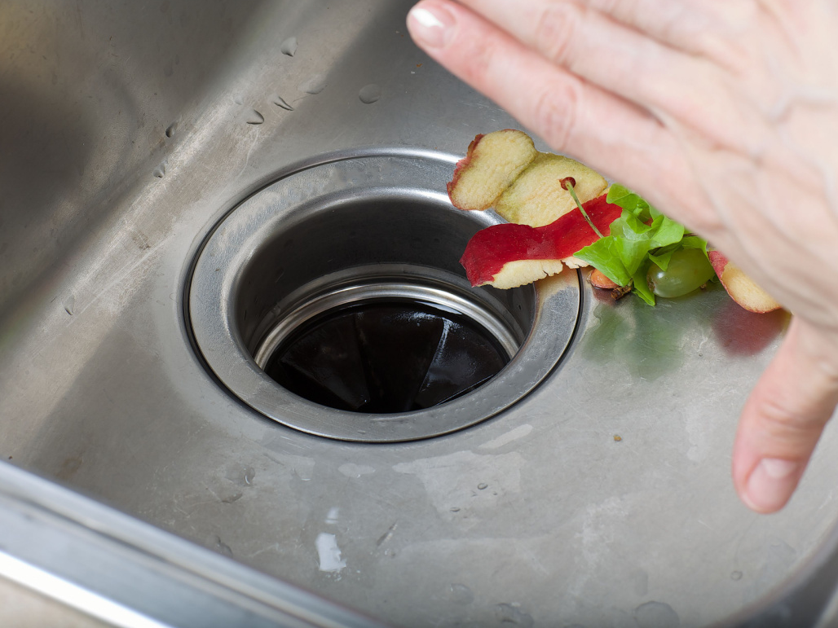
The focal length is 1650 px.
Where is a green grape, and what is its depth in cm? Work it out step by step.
Location: (680, 273)
Endpoints: (649, 287), (708, 261)
Size in pixels = √((708 - 649)² + (287 - 261)²) = 64 px
Physical size ≈ 1.8 cm
Distance from the camera = focal length × physical size / size in pixels = 1650 × 1.8 / 64 = 46.4 cm
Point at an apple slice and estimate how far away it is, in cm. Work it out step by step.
Location: (532, 247)
Endpoints: (466, 272), (620, 213)
Size in pixels = √((620 - 466)² + (272 - 213)²) = 165 px
Physical size ≈ 4.7 cm
Distance from the camera = focal length × physical size / size in pixels = 1650 × 4.7 / 165 = 47.0 cm
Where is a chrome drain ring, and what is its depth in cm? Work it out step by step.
Location: (352, 265)
Endpoints: (194, 265), (575, 318)
Size in pixels = √((575 - 194)² + (318 - 265)²) = 385 px
Physical size ≈ 11.6 cm
Distance from the camera = focal length × physical size / size in pixels = 1650 × 11.6 / 385 = 49.7 cm
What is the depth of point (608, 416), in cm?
43.6
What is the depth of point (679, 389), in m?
0.442
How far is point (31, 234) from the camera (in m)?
0.465
